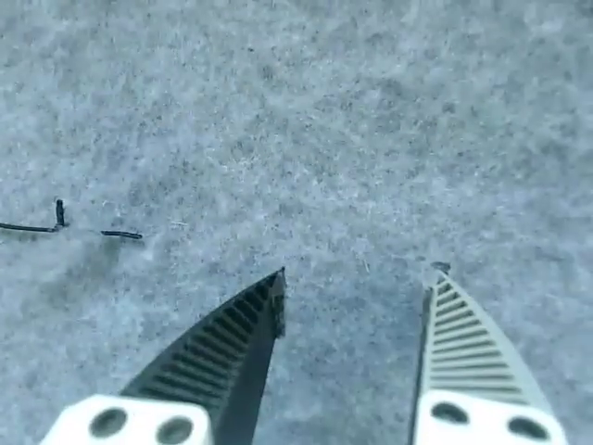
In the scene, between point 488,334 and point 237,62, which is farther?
point 237,62

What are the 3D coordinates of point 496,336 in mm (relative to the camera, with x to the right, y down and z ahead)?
(44, 25, 93)

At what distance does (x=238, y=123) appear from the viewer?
14.3 cm

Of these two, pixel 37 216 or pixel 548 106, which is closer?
pixel 548 106

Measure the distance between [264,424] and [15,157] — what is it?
143mm

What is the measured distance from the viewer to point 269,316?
0.119m

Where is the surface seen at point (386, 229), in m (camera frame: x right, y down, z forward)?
(0.028, 0.002, 0.128)

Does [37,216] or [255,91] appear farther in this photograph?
[37,216]

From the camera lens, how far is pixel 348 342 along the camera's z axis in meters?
0.131

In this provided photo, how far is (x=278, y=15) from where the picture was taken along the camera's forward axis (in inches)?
5.49

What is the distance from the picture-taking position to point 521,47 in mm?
119

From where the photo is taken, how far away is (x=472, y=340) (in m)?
0.093

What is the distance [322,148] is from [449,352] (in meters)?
0.072

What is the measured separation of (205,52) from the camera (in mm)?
147

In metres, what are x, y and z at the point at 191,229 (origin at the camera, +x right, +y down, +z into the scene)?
(-0.037, 0.003, 0.147)

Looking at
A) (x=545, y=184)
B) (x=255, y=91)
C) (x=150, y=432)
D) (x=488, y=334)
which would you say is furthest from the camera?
(x=255, y=91)

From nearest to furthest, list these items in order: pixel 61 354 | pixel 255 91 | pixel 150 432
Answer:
1. pixel 150 432
2. pixel 255 91
3. pixel 61 354

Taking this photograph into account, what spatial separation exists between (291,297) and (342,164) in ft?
0.151

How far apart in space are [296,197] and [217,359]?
6.0 centimetres

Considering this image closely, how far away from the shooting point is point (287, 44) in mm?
138

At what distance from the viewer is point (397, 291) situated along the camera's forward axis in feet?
0.417

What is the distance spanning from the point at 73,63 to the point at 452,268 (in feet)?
0.517

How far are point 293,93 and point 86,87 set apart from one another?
8.3 cm
